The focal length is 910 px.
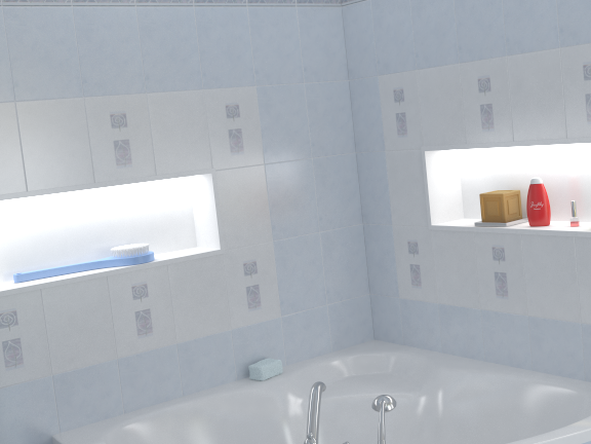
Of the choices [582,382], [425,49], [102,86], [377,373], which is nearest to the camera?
[582,382]

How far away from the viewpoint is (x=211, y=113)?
12.4 ft

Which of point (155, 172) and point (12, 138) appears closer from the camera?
point (12, 138)

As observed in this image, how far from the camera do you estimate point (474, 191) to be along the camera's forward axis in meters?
3.88

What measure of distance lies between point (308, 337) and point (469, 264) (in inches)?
32.6

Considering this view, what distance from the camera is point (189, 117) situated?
3712mm

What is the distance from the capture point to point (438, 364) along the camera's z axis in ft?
12.3

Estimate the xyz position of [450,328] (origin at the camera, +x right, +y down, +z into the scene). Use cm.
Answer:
(66, 45, 385)

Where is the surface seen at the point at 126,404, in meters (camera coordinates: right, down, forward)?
(-0.65, 0.70, 3.59)

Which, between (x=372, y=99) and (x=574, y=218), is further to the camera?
(x=372, y=99)

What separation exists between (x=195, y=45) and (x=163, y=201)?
66 centimetres

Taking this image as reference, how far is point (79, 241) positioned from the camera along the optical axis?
367 cm

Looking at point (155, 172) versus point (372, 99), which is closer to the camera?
point (155, 172)

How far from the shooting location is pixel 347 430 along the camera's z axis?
3.74 meters

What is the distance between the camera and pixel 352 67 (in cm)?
413

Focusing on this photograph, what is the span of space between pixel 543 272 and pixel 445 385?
2.03 feet

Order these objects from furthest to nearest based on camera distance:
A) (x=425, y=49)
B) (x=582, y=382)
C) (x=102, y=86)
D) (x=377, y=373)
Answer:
(x=377, y=373), (x=425, y=49), (x=102, y=86), (x=582, y=382)

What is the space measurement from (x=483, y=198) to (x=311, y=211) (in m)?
0.82

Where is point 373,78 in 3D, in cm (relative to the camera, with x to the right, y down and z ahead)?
(35, -64, 402)

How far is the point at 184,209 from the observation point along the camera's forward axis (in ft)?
12.9

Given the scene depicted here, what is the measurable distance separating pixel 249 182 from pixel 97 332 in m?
0.88

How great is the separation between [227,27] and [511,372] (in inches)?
71.5

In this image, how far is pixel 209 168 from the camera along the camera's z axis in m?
3.77
